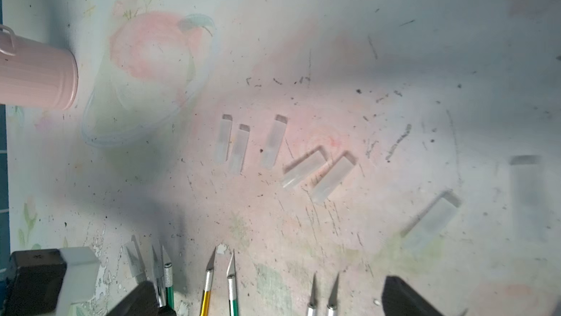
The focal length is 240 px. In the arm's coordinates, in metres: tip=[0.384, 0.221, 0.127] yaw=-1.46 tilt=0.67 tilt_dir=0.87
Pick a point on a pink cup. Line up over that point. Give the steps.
Pink cup: pixel (12, 71)
Where the gripper would land: (334, 218)
Offset right in the image ≈ -0.381 m
Offset up in the image ≈ 0.142 m
Image right, in the arm's axes = (cos(yaw), sin(yaw)) = (cos(-1.46), sin(-1.46)) = (0.111, -0.994)
Image up, in the arm's axes = (-sin(yaw), cos(yaw)) = (0.994, 0.111)
Move = offset right * image right + offset up * image up = -0.381 * (0.111, -0.994) + 0.142 * (0.994, 0.111) = (0.099, 0.394) m
Goal = tip + move = (0.384, 0.221) + (0.099, 0.394) = (0.483, 0.615) m
Distance to move = sqrt(0.099^2 + 0.394^2) = 0.406 m
Lined up to begin with (within 0.02 m)? 0.406 >= 0.02, so no
